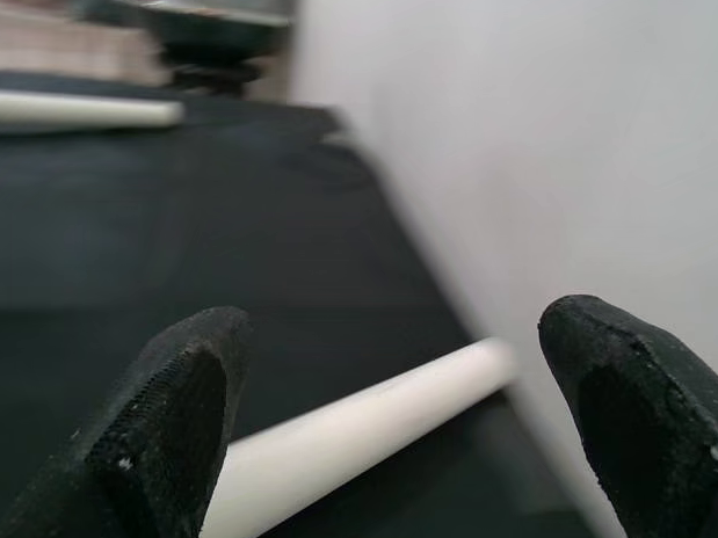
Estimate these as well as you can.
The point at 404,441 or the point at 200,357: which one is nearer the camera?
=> point at 200,357
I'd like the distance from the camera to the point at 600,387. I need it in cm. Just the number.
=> 7.8
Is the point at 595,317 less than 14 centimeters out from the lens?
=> yes
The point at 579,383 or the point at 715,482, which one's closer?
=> point at 715,482
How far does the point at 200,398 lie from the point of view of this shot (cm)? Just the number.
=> 7.5
